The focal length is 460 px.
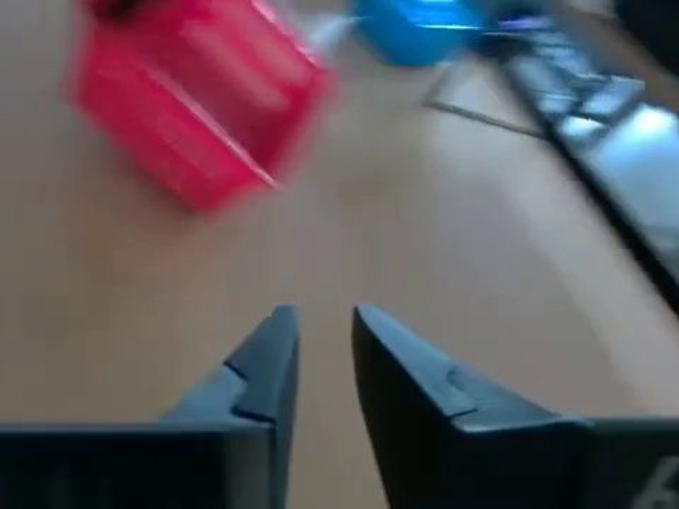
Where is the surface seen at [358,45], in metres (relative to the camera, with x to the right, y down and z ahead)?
(0.019, -0.222, 0.492)

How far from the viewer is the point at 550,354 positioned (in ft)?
1.10

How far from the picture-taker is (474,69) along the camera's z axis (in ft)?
2.05

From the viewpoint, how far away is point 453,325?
11.82 inches

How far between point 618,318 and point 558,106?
0.33 m

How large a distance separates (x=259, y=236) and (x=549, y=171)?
400mm

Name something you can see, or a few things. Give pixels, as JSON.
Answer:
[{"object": "red basket", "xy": [197, 105]}]

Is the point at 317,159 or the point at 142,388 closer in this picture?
the point at 142,388

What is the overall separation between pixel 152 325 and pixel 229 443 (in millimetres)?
182

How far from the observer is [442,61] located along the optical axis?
0.56m

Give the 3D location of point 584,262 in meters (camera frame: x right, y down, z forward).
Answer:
(0.225, 0.007, 0.446)

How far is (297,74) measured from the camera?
0.24 metres

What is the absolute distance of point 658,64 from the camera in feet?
1.17

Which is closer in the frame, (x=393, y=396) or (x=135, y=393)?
(x=393, y=396)

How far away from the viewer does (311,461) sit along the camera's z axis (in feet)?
0.65

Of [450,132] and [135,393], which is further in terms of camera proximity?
[450,132]

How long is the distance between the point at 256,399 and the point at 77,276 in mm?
168

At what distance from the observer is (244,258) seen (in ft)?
0.81
